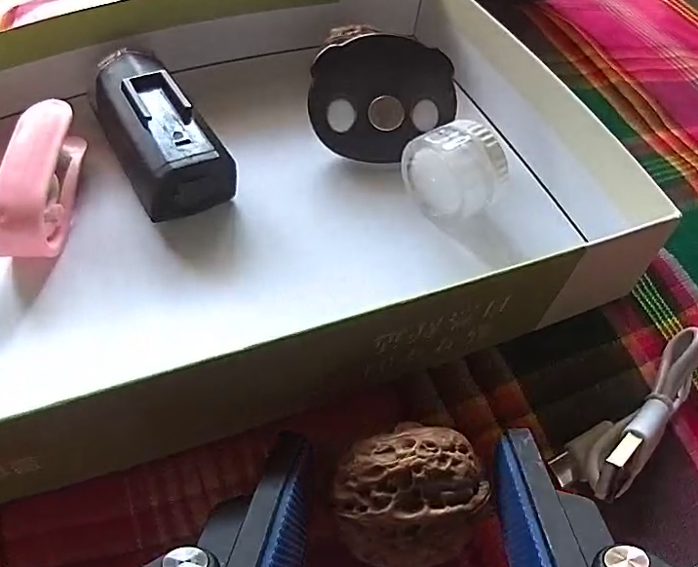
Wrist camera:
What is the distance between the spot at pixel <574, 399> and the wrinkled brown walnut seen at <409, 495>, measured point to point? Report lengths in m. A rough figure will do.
About 0.06 metres.
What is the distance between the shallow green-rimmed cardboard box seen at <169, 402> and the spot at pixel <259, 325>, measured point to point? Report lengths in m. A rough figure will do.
About 0.05 metres.
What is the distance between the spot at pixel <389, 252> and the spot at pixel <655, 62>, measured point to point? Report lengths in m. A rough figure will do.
About 0.20 metres.
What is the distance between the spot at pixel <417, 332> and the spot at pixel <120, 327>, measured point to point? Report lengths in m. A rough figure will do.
About 0.07 metres.
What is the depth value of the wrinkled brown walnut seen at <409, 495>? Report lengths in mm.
That's 102 millimetres.
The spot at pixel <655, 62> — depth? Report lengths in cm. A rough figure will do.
About 26 centimetres from the camera.
